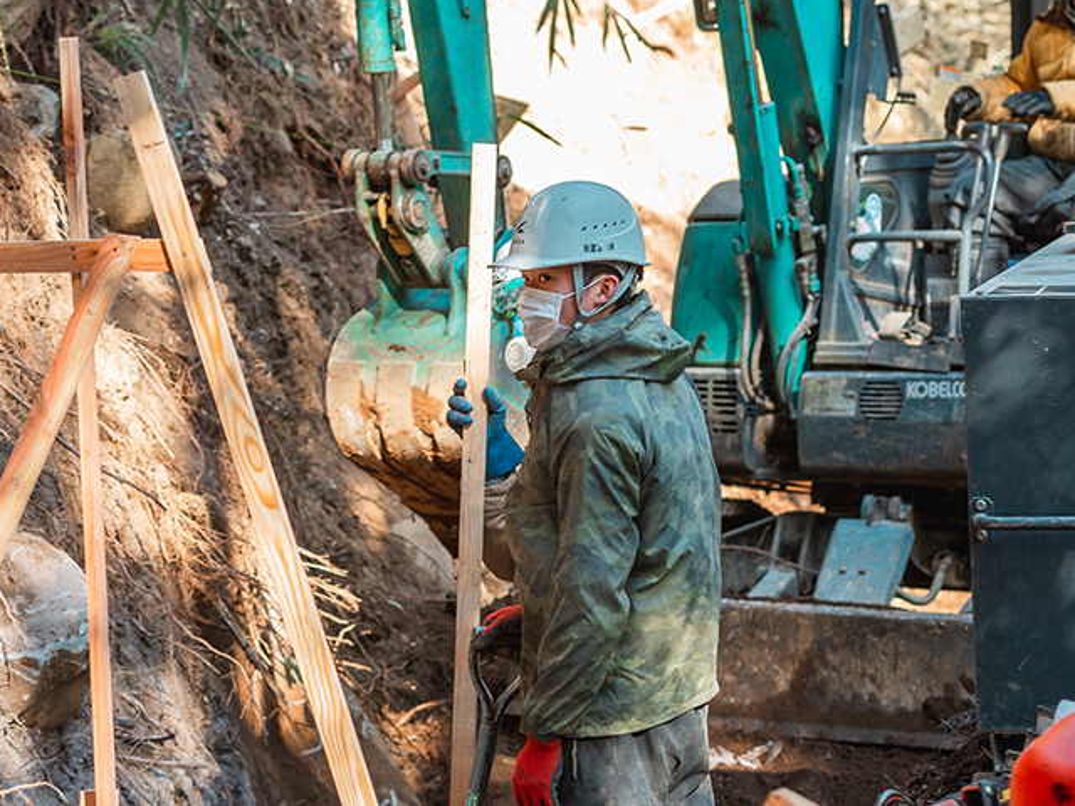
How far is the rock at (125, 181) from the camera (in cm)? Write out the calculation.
Endpoints: (99, 133), (131, 234)
Physical size ≈ 40.2 cm
Size in the image = √((131 - 99)² + (234 - 133)²) = 106 px
Focal length ≈ 1680 px
Distance = focal length × physical size / size in the image = 1680 × 40.2 / 106 = 637.1 cm
